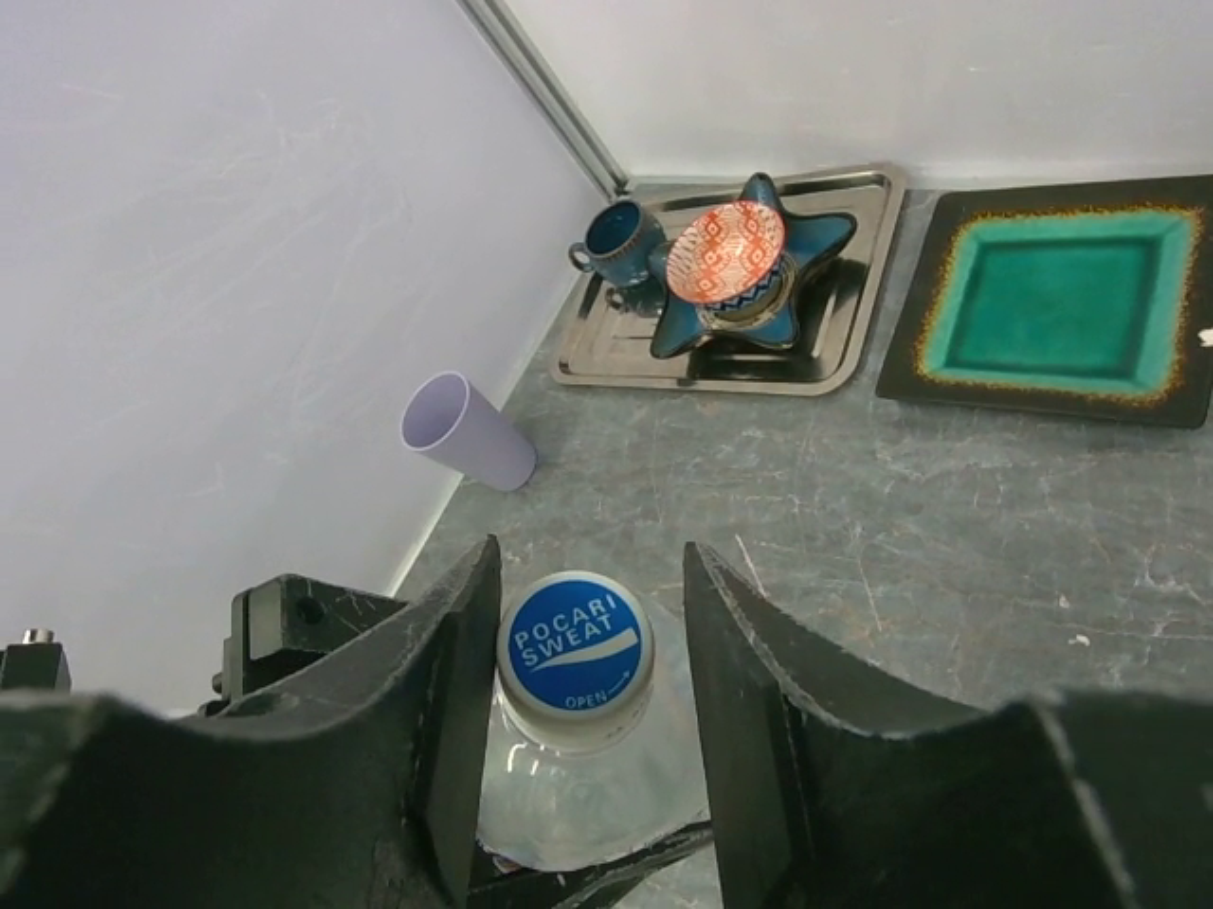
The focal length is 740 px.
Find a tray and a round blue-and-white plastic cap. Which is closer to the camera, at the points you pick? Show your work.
Tray: at (1058, 298), depth: about 55.6 cm
Round blue-and-white plastic cap: at (575, 639), depth: about 13.3 cm
Compare the depths: 13.3 < 55.6
Closer to the camera: round blue-and-white plastic cap
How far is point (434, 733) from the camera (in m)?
0.086
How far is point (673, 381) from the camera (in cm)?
73.4
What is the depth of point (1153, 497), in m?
0.475
